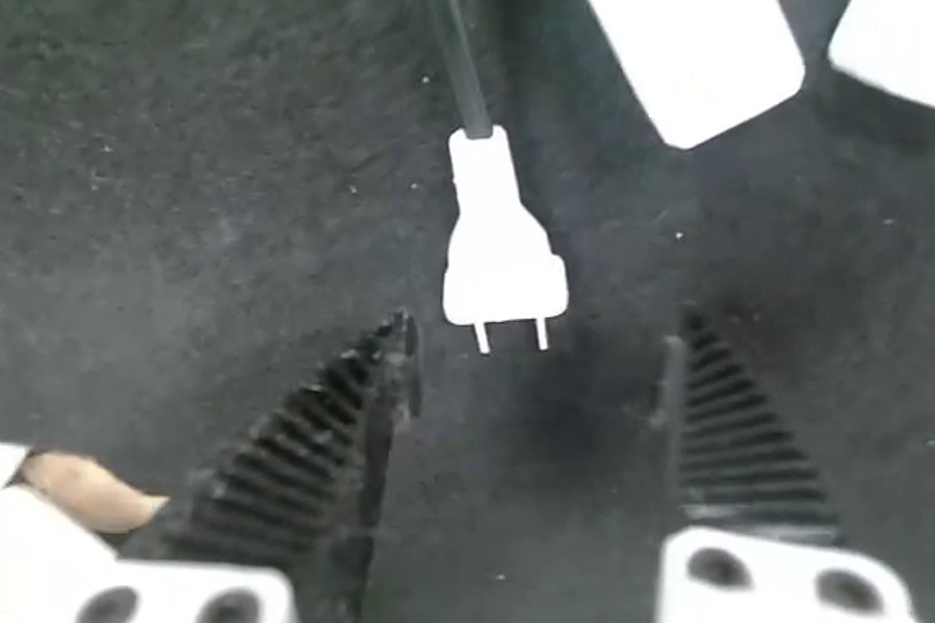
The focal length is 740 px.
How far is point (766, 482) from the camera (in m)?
0.089
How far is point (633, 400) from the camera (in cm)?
17.3
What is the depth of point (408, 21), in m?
0.135
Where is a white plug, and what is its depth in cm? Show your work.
Location: (504, 275)
Opposite edges: (506, 134), (506, 321)
Apparent size = 321 - 134 = 187 px
True size: about 3.5 cm
Depth = focal length * true size / apparent size = 740 * 3.5 / 187 = 13.9 cm
